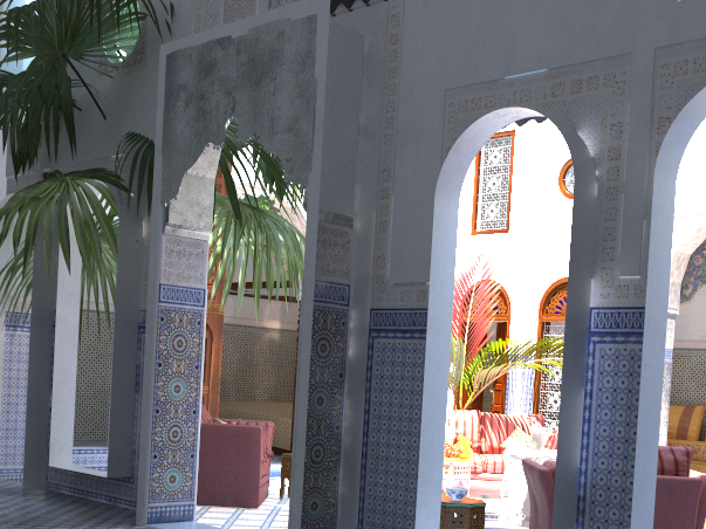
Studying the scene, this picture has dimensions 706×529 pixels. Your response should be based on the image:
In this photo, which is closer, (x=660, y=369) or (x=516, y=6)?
(x=660, y=369)

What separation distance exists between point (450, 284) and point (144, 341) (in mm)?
2240

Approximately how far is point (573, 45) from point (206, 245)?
228 cm

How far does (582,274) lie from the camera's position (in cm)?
364

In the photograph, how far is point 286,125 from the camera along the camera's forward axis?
4575 mm

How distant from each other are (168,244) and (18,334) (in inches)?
92.7

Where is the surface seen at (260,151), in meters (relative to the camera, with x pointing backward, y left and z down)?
(-5.83, 0.50, -0.61)

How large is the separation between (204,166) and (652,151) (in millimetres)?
2503

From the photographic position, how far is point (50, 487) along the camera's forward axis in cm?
631

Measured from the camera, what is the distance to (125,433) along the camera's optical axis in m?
5.68

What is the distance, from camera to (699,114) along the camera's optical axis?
3412 mm

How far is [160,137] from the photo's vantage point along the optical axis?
5268mm

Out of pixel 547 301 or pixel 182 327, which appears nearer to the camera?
pixel 182 327

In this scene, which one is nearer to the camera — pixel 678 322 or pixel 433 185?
pixel 433 185

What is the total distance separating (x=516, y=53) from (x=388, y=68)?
0.70 metres

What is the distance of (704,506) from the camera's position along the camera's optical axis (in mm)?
4342

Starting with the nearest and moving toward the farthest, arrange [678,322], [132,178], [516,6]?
[516,6] < [132,178] < [678,322]

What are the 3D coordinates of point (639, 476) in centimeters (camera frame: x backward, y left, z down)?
(-330, -95, 70)

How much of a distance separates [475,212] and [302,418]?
20.3 feet

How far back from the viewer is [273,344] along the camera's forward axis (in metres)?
12.2

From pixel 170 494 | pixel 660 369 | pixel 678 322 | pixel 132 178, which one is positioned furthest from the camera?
pixel 678 322

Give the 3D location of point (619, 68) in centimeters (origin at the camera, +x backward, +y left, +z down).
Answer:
(-372, -94, -68)

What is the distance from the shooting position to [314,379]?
4.41 m
